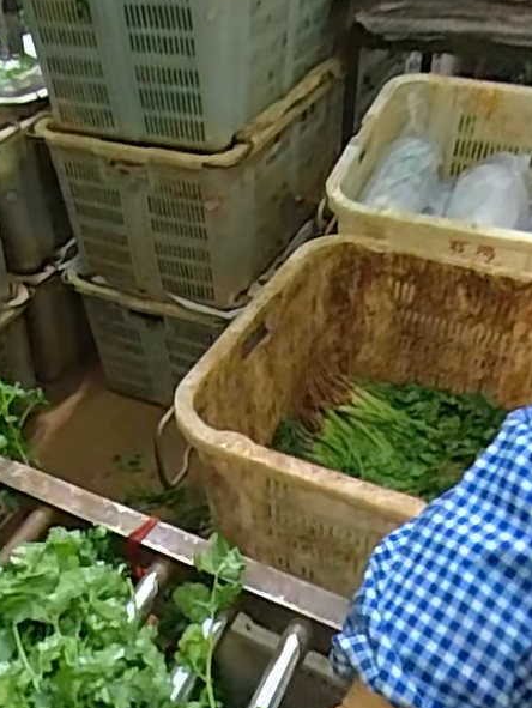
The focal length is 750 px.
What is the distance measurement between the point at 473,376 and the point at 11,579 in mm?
868

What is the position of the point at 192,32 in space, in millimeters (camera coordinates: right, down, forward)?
(-126, -540, 1302)

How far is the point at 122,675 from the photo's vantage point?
1.438ft

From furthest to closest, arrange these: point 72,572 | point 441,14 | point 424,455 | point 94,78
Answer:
point 441,14 > point 94,78 > point 424,455 > point 72,572

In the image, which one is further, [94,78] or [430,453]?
[94,78]

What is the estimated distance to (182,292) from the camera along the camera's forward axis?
165.6cm

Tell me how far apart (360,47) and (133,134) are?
2.405 ft

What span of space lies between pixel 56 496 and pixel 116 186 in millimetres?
1031

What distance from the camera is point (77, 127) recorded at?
4.917ft

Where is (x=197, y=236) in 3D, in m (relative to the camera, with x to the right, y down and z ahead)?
(-0.144, -0.240, 1.563)

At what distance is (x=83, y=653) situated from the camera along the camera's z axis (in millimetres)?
447

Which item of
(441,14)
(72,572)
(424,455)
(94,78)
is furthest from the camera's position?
(441,14)

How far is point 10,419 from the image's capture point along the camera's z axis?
35.42 inches

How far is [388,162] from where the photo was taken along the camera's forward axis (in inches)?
54.92

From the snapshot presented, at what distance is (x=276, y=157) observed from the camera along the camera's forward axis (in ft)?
5.316

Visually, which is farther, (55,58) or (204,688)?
(55,58)

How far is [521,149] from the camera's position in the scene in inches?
57.83

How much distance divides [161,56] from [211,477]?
2.698 feet

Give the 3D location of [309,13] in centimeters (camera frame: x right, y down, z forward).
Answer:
(9.0, -72.0, 165.6)

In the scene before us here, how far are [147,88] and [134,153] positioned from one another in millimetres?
121

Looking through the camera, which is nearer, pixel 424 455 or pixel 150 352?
pixel 424 455

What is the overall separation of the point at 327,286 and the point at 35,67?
116.7cm

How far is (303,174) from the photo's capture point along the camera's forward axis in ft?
5.911
